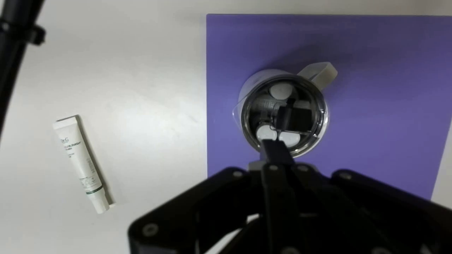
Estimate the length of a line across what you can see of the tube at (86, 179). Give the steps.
True span ≈ 14.3 cm
Opposite edges: (63, 119), (100, 213)
Apparent span = √((100 - 63)² + (213 - 119)²) = 101 px
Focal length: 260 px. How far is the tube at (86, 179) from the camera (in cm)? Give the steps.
Depth = focal length × true span / apparent span = 260 × 14.3 / 101 = 36.8 cm
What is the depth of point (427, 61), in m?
0.327
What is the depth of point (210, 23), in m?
0.319
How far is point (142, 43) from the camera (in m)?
0.328
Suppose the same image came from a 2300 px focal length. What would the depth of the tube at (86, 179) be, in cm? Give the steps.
Depth = focal length × true span / apparent span = 2300 × 14.3 / 101 = 325.6 cm
